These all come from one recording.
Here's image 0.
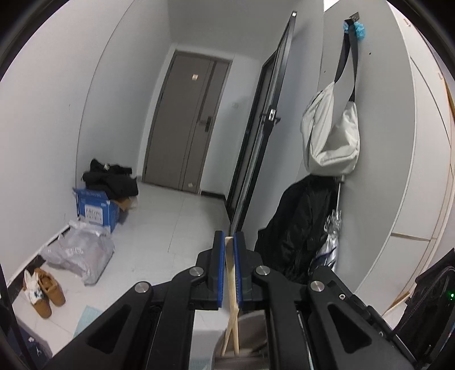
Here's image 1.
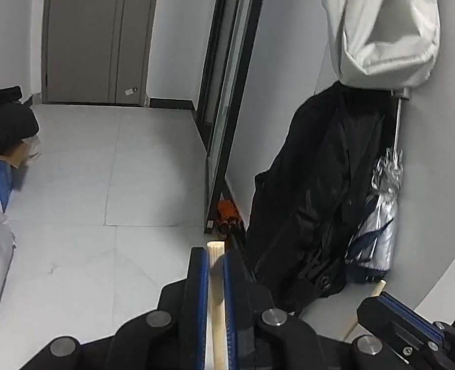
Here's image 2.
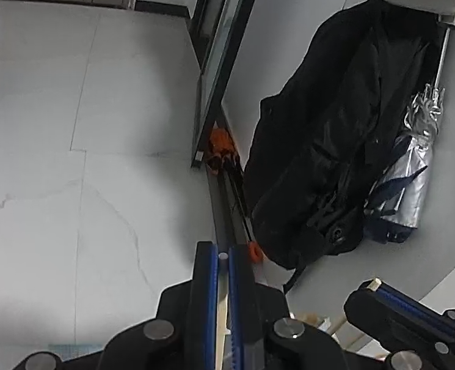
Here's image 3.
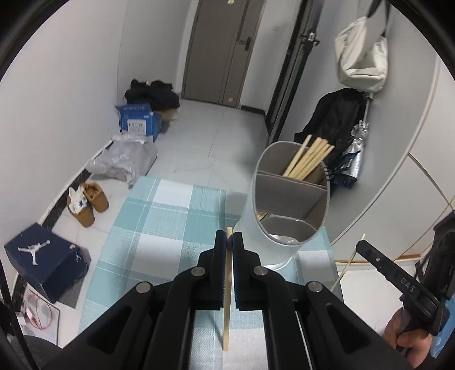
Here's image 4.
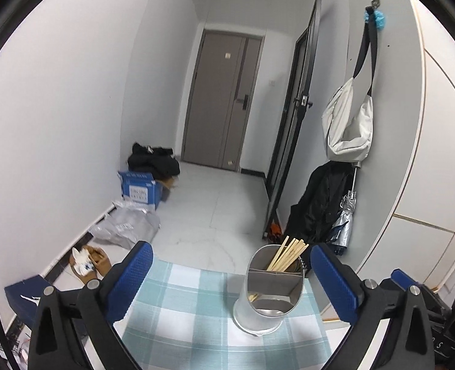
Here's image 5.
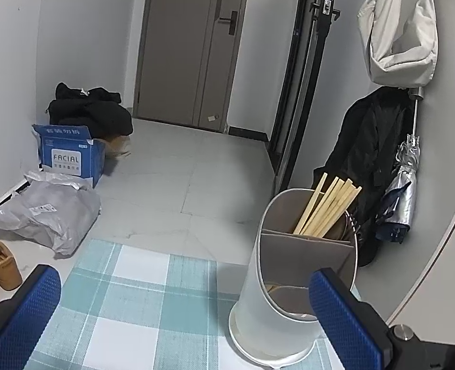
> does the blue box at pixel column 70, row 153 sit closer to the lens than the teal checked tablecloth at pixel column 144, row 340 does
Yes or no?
No
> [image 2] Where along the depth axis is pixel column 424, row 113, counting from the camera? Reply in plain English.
Pixel column 424, row 113 appears at a camera distance of 43.1 centimeters.
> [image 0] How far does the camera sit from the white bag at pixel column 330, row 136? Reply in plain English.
The white bag at pixel column 330, row 136 lies at roughly 45.4 centimeters from the camera.
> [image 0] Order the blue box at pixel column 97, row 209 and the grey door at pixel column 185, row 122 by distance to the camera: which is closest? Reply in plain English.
When the blue box at pixel column 97, row 209 and the grey door at pixel column 185, row 122 are compared by distance to the camera, the closer is the blue box.
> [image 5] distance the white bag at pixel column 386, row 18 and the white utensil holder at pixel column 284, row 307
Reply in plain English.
A straight line from the white bag at pixel column 386, row 18 to the white utensil holder at pixel column 284, row 307 would be 58.2 centimeters long.
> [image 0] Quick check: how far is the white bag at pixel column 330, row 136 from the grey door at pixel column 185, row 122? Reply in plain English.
The direct distance between the white bag at pixel column 330, row 136 and the grey door at pixel column 185, row 122 works out to 206.5 centimeters.
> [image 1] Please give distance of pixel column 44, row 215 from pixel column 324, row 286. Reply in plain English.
The segment joining pixel column 44, row 215 and pixel column 324, row 286 has a length of 106.5 centimeters.
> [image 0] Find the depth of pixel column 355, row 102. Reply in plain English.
In camera coordinates, pixel column 355, row 102 has a depth of 39.4 centimeters.
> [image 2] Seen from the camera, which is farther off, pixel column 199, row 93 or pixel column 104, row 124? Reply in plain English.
Between pixel column 104, row 124 and pixel column 199, row 93, the one that lies farther from the camera is pixel column 199, row 93.
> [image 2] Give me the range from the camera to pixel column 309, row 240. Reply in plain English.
Seen from the camera, pixel column 309, row 240 lies at a depth of 54.6 centimeters.
